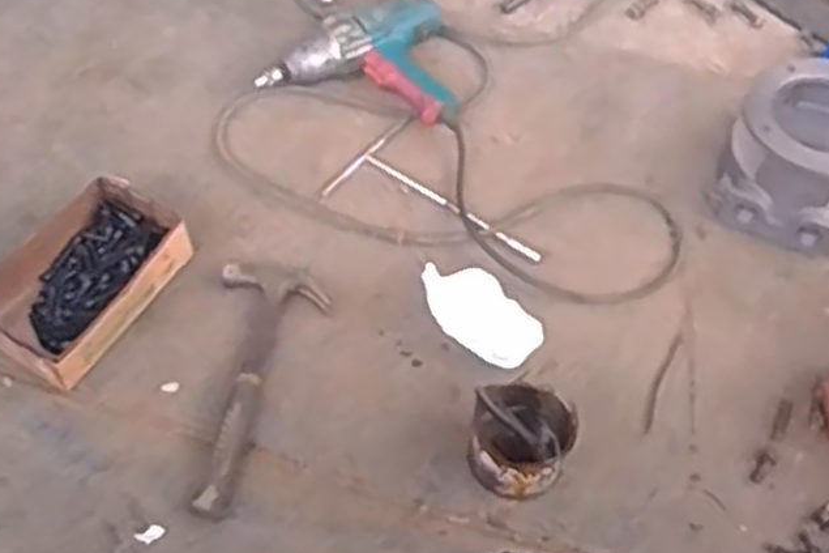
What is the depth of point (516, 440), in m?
0.99
